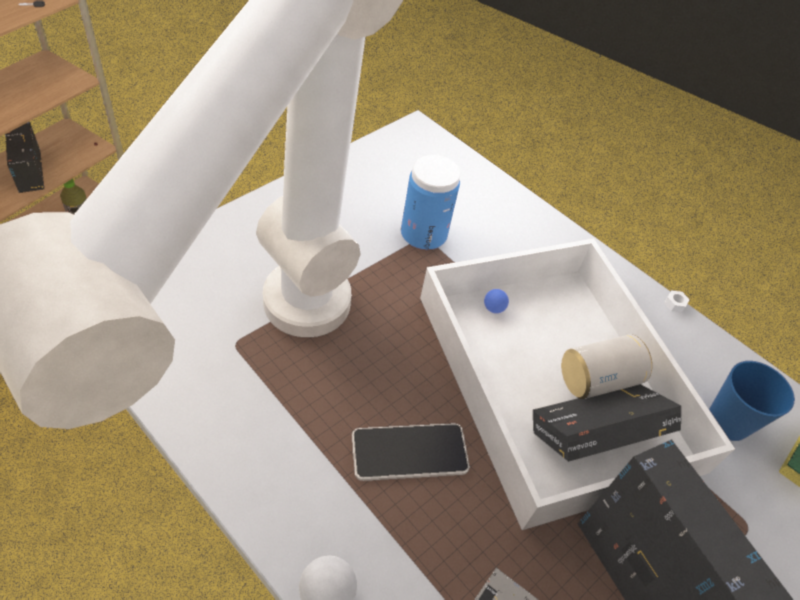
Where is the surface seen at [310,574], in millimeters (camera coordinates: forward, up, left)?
(773, -309, 101)

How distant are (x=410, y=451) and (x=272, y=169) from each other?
1.944 metres

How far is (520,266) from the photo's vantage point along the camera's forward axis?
113.1cm

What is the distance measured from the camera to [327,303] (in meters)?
1.050

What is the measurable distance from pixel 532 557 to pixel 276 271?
1.832 ft

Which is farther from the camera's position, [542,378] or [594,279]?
[594,279]

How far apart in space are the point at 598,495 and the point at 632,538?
0.289 feet

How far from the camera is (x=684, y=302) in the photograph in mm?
1164

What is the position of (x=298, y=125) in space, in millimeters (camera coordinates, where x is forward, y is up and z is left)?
(798, 203, 118)

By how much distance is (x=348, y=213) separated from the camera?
123.0 cm

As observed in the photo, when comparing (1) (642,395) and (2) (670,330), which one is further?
(2) (670,330)

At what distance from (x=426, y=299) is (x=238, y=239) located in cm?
33.7

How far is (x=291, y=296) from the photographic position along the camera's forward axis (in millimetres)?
1023

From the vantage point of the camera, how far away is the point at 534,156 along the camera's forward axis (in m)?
2.916

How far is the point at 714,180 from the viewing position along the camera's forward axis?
295.6 centimetres

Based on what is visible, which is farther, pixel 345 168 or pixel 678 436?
pixel 678 436

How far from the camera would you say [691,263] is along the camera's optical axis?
2.612 metres
